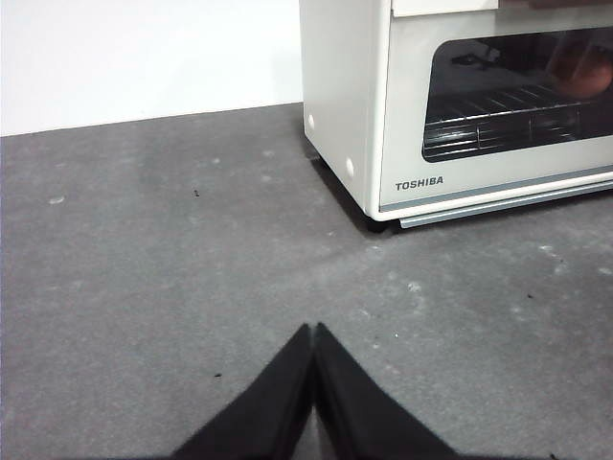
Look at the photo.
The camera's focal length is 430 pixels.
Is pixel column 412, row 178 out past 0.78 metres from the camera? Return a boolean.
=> False
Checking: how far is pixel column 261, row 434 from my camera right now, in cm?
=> 7.2 centimetres
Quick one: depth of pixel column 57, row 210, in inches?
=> 17.4 inches
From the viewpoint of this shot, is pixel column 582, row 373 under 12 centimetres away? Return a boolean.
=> False
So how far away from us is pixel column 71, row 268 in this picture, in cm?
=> 35.7 centimetres
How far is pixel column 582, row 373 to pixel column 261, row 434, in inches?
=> 10.0 inches
